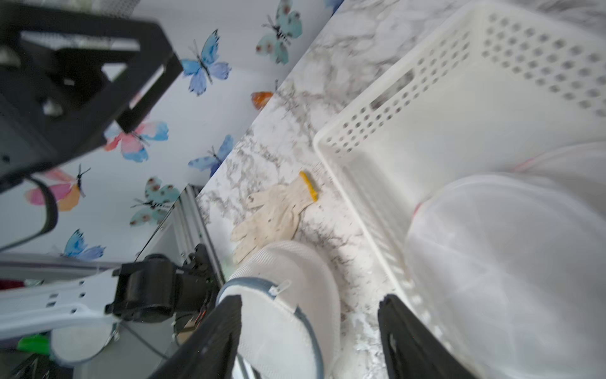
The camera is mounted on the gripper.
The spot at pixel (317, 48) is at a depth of 0.51m.
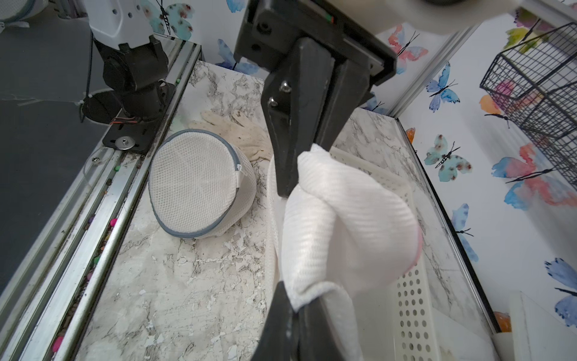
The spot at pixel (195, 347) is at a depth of 0.27m.
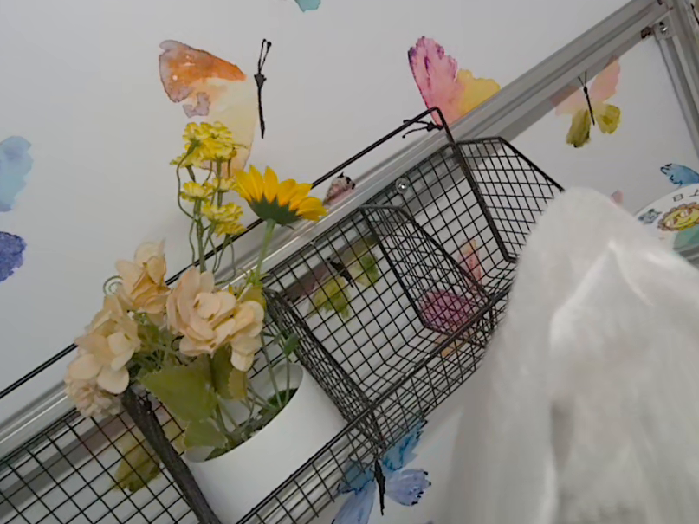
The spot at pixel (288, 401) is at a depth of 0.38m.
